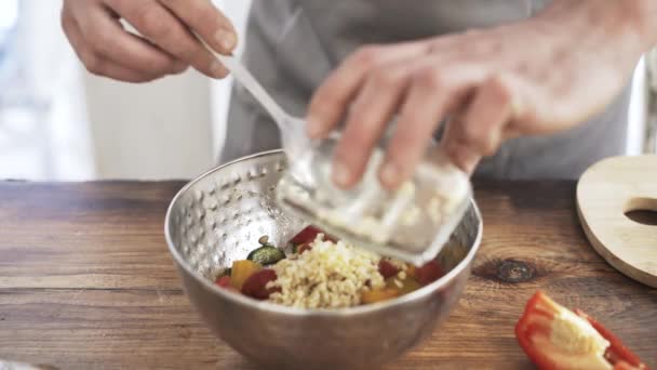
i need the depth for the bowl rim 685mm
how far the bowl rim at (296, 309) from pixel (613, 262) 321mm
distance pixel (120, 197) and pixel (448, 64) 449mm
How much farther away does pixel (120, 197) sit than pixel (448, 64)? 353mm
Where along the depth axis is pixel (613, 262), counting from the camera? 889mm
